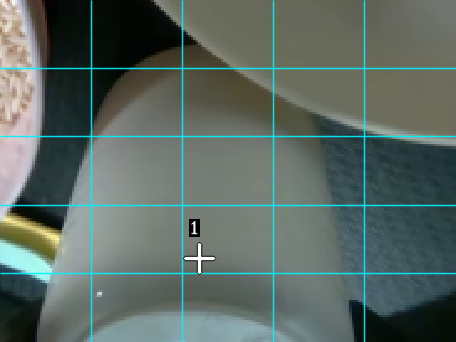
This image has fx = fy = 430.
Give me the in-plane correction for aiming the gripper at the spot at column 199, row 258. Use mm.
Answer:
1 mm right, 29 mm up
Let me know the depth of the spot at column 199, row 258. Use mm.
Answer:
69 mm
